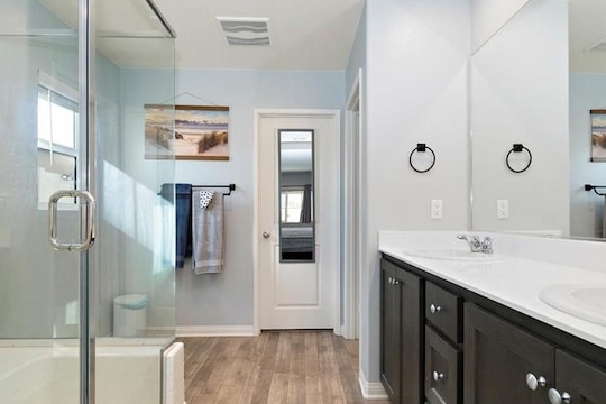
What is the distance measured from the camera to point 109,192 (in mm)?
1932

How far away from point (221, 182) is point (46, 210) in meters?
1.70

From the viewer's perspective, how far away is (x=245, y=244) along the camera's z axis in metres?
3.25

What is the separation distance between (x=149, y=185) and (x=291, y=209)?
1.42 metres

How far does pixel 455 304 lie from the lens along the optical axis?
43.4 inches

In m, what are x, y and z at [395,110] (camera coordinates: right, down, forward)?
(0.56, -0.55, 2.14)

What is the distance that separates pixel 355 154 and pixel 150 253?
1.82 metres

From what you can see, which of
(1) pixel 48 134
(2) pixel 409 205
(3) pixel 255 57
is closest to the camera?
(1) pixel 48 134

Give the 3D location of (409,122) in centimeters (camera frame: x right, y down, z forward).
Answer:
(65, -48, 214)

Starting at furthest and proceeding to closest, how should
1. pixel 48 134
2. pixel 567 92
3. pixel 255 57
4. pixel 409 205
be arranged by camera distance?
pixel 255 57
pixel 409 205
pixel 48 134
pixel 567 92

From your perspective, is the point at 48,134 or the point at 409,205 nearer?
the point at 48,134

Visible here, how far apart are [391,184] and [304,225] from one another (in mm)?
1339

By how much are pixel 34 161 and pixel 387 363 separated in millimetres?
1973

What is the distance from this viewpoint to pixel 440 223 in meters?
2.13

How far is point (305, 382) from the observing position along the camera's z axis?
2.30 metres

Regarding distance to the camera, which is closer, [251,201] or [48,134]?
[48,134]

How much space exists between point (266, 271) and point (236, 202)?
0.69 m

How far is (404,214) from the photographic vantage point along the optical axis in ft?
6.95

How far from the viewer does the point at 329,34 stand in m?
2.59

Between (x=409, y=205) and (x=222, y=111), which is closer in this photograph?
(x=409, y=205)

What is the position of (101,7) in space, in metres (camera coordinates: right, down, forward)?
(-0.85, -0.83, 1.56)

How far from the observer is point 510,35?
177 cm

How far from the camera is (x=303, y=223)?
332cm
